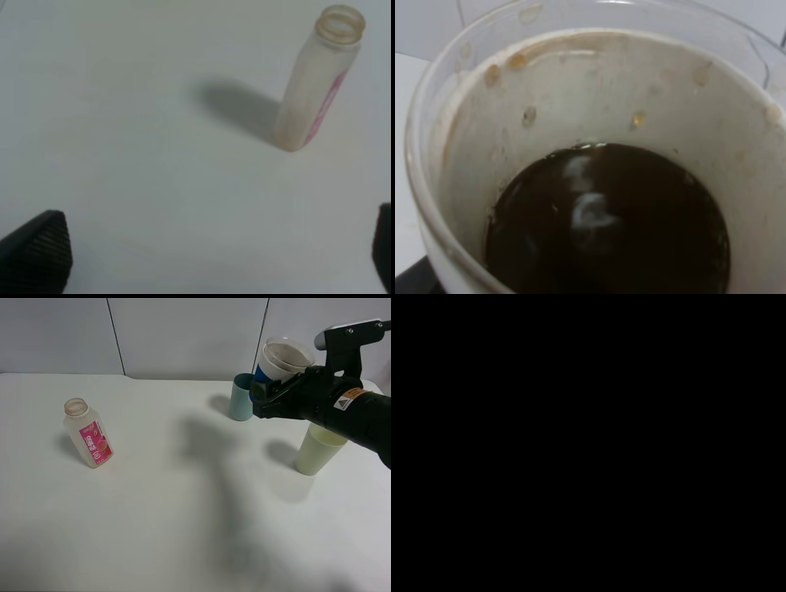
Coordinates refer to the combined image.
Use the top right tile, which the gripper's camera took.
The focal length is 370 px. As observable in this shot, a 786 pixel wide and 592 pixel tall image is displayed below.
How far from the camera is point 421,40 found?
0.573 m

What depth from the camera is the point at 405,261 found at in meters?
0.321

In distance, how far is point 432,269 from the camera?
0.089 m

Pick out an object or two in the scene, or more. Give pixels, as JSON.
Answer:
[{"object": "held cup", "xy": [596, 92]}]

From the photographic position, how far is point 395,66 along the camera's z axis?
565mm

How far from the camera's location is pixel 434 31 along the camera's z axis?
0.554 m

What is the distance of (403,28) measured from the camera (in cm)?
57.1
